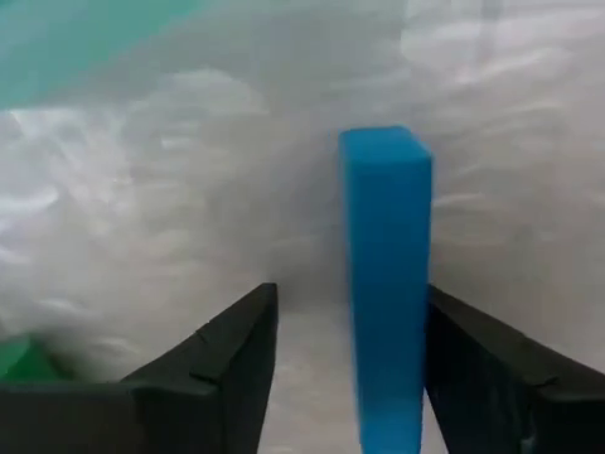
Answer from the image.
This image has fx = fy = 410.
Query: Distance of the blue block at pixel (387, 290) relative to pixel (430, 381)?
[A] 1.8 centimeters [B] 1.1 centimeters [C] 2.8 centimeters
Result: [C] 2.8 centimeters
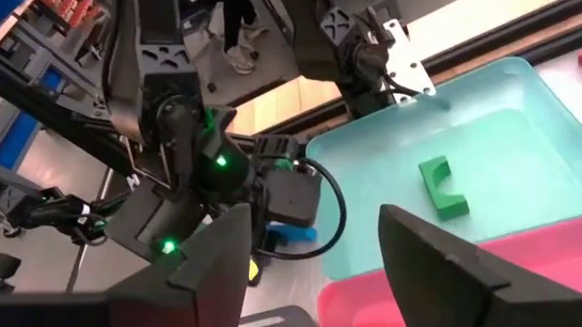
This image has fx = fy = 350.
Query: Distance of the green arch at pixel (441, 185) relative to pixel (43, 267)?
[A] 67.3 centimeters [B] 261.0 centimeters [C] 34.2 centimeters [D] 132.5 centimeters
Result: [B] 261.0 centimeters
